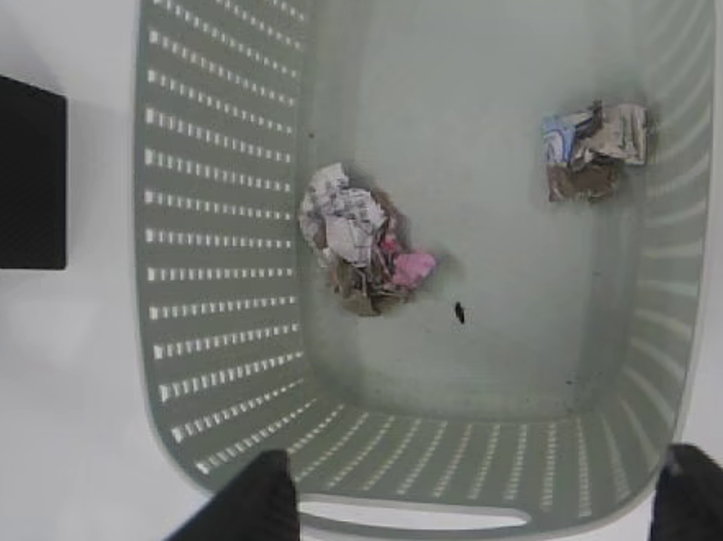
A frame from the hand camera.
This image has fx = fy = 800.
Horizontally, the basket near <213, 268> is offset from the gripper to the left.
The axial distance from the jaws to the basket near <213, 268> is 14.6 cm.
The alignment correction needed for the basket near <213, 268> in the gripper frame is 8.1 cm to the left and 2.5 cm down.
